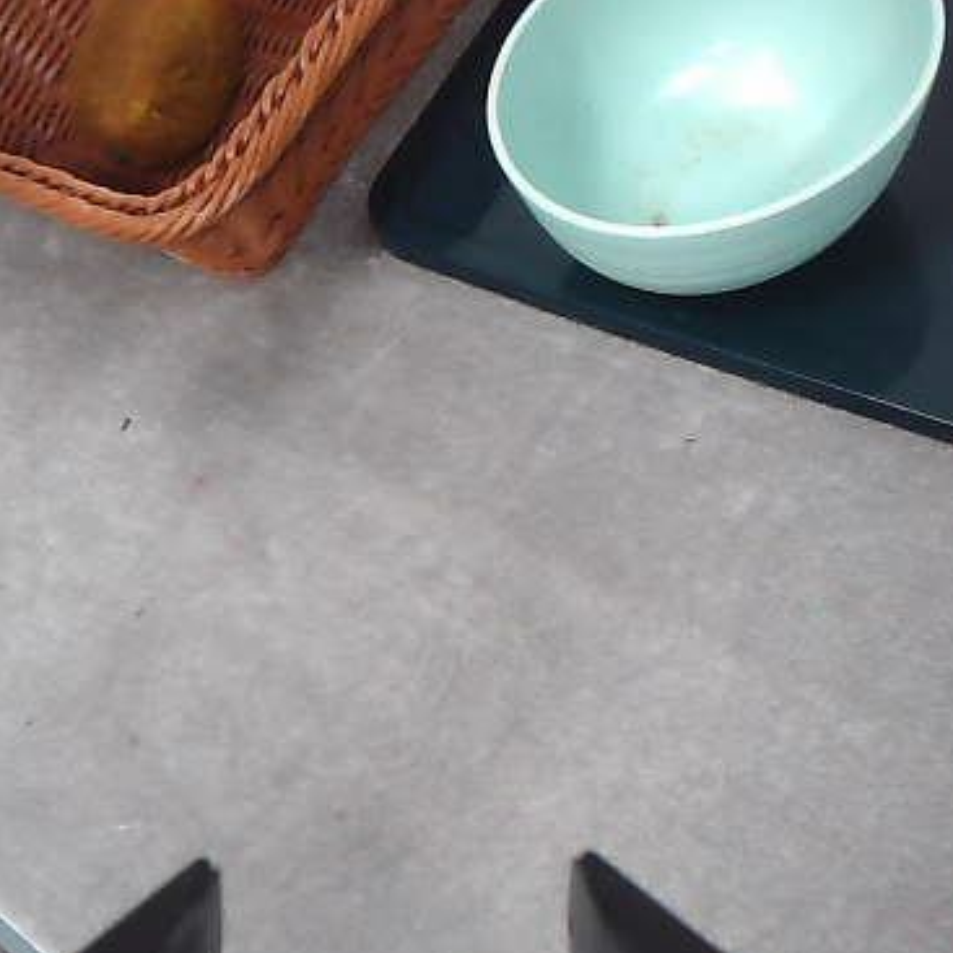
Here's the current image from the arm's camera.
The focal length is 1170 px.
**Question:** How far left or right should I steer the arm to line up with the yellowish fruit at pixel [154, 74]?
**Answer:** 3.3 inches left

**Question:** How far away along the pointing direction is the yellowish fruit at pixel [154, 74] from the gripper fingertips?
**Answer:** Around 13.9 inches

